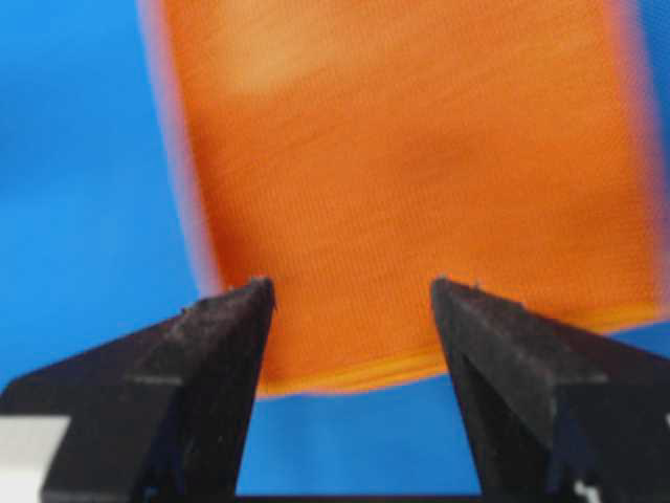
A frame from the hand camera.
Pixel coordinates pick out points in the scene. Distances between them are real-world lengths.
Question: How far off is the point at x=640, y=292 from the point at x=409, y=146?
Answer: Approximately 8.3 centimeters

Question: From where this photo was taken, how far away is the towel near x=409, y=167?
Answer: Approximately 21.9 centimeters

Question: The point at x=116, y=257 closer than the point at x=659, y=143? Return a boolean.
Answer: False

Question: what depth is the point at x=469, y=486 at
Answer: Approximately 21.6 centimeters

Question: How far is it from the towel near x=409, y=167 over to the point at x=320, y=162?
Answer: Approximately 3.0 centimeters

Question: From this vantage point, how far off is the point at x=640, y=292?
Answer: Approximately 20.3 centimeters

